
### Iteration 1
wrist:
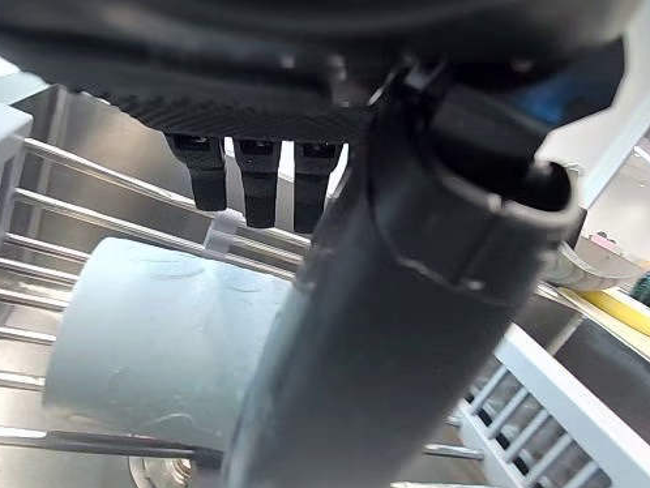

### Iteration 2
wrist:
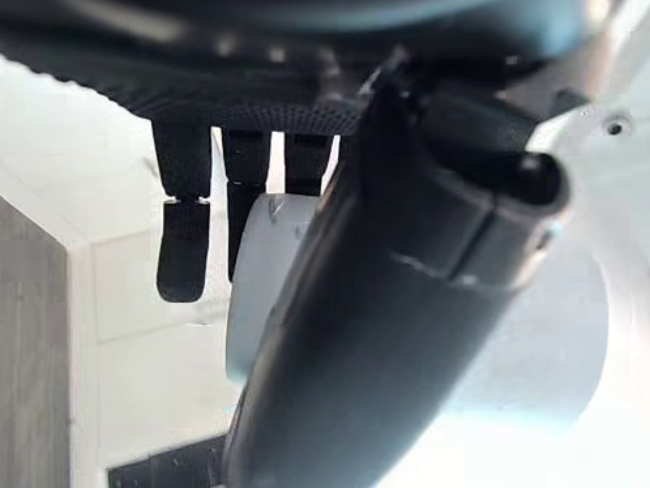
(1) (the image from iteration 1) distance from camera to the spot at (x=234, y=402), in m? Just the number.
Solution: 0.143
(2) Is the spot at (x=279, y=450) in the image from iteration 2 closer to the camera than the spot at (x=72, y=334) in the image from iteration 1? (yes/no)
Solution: Yes.
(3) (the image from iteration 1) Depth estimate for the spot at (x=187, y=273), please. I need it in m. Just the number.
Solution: 0.159
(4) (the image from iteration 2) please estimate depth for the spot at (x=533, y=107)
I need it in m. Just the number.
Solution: 0.056
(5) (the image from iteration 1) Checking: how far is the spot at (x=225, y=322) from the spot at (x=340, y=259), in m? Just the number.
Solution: 0.100
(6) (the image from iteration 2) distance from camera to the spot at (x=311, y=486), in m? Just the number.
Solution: 0.087
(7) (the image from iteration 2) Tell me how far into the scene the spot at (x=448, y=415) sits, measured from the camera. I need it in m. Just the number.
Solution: 0.116
